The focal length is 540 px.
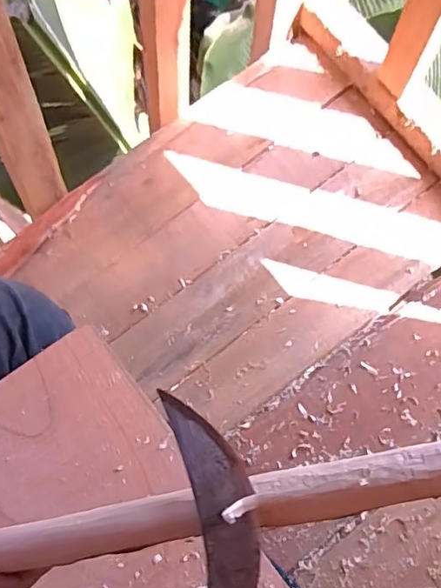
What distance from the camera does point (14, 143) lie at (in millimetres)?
649

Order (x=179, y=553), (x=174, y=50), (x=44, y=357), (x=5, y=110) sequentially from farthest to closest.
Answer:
(x=174, y=50) > (x=5, y=110) > (x=44, y=357) > (x=179, y=553)

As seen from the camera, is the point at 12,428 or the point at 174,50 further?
the point at 174,50

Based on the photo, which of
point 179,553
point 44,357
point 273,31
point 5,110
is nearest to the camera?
point 179,553

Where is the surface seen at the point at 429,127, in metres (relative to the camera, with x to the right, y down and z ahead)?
(0.269, -0.194, 0.803)

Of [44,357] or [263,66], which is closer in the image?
[44,357]

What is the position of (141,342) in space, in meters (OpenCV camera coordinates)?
(-0.100, 0.069, 0.687)

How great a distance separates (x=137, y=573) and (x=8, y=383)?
17.4cm

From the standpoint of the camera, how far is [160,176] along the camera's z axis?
786 millimetres

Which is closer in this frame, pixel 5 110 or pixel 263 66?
pixel 5 110

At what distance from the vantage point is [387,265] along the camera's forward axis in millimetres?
737

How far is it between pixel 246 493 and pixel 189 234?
57.0 centimetres

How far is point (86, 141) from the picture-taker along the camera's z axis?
3.906 feet

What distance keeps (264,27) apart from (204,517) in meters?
0.771

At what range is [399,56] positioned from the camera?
0.775 meters

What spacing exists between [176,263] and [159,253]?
0.082ft

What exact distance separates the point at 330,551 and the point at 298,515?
0.427m

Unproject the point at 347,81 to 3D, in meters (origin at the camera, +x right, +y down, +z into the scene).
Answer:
(0.168, -0.261, 0.848)

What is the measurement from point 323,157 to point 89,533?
675 millimetres

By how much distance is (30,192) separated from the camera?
2.320ft

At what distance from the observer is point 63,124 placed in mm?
1131

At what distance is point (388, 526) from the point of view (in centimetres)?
58.5

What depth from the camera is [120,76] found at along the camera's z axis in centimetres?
135.8
